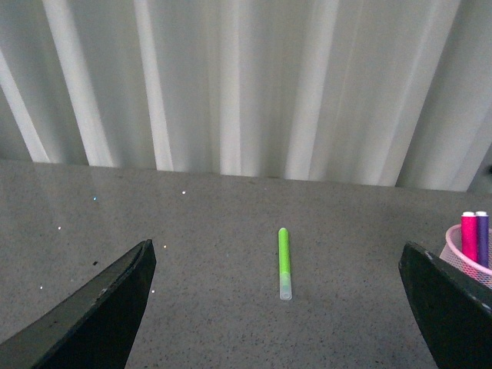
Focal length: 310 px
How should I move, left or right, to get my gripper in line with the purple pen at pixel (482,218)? Right.
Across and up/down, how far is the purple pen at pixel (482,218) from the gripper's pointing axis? Right by 0.287 m, down by 0.153 m.
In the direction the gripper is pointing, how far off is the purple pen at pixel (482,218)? About 0.232 m.
